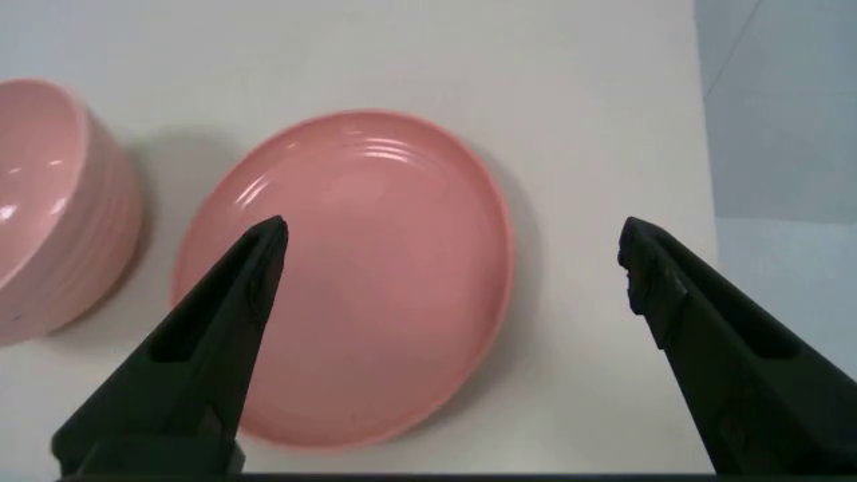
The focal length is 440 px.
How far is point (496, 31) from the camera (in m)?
0.274
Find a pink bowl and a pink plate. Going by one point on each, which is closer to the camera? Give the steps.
Pink bowl: at (78, 233), depth: about 19.0 cm
Pink plate: at (379, 188), depth: about 23.5 cm
Comparison: 19.0 < 23.5
Closer: pink bowl
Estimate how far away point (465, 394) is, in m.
0.187
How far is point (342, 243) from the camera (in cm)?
23.2
